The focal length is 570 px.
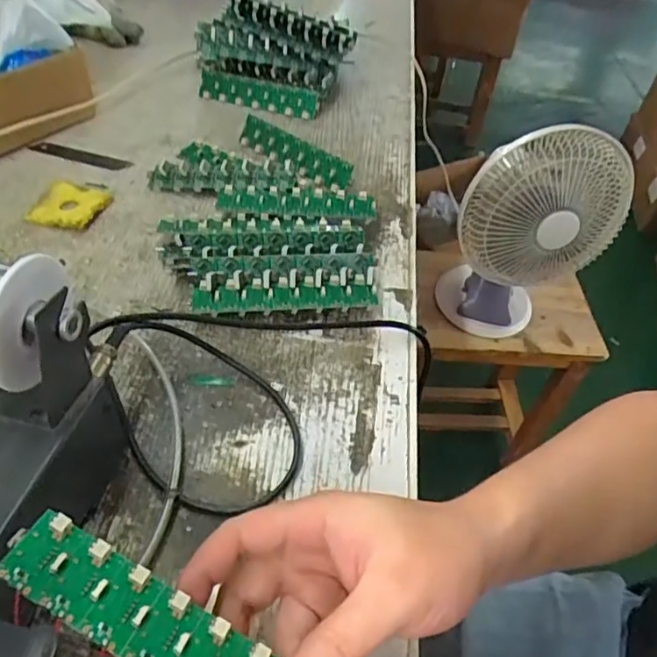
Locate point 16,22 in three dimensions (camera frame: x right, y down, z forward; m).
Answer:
(-0.290, -0.285, 0.530)

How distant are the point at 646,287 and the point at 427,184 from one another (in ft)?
2.064

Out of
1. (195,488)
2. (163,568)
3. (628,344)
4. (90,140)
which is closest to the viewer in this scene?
(163,568)

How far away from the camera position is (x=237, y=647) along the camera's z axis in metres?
0.233

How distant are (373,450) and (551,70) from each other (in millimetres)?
2278

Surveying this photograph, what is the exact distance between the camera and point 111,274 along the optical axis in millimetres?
448

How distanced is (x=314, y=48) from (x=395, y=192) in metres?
0.206

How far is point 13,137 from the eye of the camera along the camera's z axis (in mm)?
534

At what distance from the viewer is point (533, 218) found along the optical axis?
2.234 ft

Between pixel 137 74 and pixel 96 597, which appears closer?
pixel 96 597

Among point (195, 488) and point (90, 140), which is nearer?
point (195, 488)

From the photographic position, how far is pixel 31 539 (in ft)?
0.758

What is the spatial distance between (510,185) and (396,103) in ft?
0.532

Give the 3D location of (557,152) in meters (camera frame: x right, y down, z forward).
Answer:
(0.265, -0.204, 0.665)

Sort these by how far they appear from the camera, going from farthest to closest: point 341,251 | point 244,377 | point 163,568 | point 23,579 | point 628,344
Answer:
point 628,344 → point 341,251 → point 244,377 → point 163,568 → point 23,579

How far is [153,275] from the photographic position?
17.60 inches

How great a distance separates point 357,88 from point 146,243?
0.347 meters

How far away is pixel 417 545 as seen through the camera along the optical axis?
0.243 meters

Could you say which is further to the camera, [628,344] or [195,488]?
[628,344]

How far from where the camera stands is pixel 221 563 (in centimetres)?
24.8

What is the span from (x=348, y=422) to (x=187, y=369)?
11.7 cm

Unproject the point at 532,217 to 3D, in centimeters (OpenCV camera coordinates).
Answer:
(24.1, -13.1, 68.1)

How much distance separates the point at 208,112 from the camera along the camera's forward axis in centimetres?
62.0
